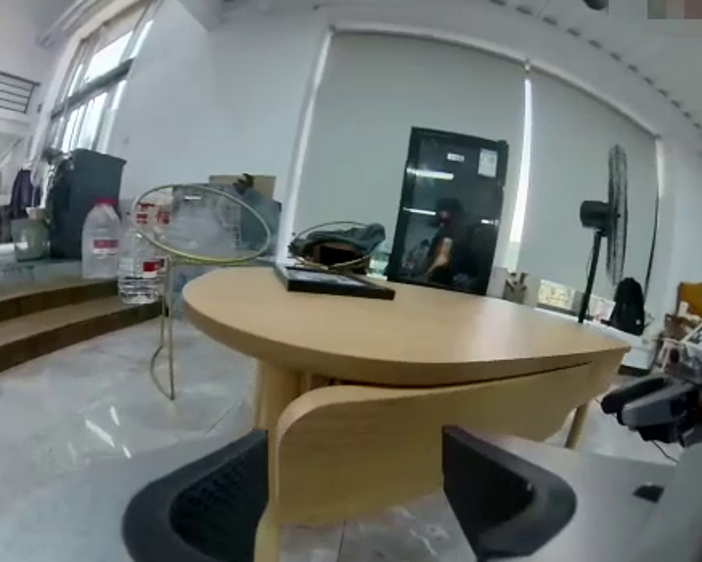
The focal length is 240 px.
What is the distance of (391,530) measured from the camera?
0.340 meters

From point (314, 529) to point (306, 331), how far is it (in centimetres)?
48.4

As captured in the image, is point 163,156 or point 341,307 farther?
point 163,156

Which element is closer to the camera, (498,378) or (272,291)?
(498,378)

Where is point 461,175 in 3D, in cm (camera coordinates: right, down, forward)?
(41.6, -40.9, 85.2)

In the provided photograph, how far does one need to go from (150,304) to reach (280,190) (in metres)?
1.170

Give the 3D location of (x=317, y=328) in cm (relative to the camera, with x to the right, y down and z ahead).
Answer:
(-2.4, 3.4, 16.9)

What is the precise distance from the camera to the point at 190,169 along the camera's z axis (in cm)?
181.9

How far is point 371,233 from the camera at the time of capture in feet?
4.811

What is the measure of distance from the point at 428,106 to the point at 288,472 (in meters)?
2.329

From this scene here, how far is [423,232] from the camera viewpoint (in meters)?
0.892

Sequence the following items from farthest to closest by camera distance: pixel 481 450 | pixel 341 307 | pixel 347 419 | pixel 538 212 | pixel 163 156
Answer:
pixel 163 156 → pixel 538 212 → pixel 341 307 → pixel 347 419 → pixel 481 450

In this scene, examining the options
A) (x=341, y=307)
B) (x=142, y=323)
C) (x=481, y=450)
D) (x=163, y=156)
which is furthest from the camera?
(x=163, y=156)

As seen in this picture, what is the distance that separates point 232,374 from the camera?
865 millimetres

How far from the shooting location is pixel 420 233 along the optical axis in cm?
89.5

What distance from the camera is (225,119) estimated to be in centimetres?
174.5

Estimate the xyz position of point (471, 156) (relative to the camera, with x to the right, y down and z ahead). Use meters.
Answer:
(0.457, -0.489, 0.838)

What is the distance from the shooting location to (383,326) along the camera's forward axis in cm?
20.1

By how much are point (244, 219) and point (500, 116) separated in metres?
2.124

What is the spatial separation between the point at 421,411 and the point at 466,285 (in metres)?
0.834

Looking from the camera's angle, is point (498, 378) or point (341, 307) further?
point (341, 307)

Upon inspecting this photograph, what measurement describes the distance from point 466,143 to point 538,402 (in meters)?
0.958

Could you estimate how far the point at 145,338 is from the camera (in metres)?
0.992
